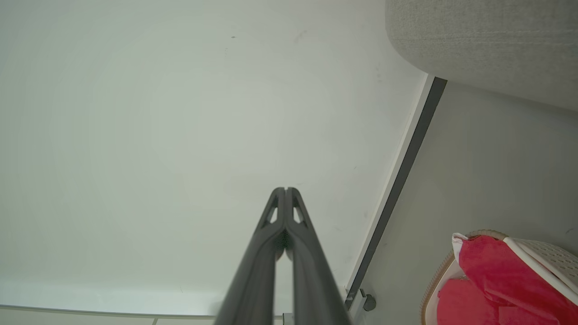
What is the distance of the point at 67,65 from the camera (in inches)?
20.58

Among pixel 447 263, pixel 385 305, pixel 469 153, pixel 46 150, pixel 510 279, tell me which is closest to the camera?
pixel 510 279

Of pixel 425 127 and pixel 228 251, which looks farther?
pixel 228 251

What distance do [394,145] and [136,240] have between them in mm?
999

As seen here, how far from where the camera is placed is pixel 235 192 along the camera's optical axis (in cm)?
75.8

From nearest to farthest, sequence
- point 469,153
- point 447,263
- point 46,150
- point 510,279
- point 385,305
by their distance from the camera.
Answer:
1. point 510,279
2. point 447,263
3. point 469,153
4. point 46,150
5. point 385,305

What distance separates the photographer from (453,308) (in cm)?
41.1

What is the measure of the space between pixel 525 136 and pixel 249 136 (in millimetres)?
636

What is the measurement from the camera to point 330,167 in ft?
2.400

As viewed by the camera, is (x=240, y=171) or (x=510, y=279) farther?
(x=240, y=171)

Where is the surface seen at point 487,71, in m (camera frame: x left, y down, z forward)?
(-0.199, -0.108, 0.212)

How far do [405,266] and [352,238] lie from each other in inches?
8.62

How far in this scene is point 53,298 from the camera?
39.76 inches

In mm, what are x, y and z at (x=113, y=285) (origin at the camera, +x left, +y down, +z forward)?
(800, 484, 980)

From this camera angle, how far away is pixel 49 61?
51.2 centimetres

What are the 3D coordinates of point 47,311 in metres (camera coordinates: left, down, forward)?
(1.142, 0.625, 0.967)

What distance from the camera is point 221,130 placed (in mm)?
644

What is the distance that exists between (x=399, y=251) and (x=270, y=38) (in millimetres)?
791

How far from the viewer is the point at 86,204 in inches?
29.31

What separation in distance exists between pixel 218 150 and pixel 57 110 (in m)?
0.443

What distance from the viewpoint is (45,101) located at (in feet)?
1.837

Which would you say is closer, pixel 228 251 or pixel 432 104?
pixel 432 104

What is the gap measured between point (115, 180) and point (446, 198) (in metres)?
1.001
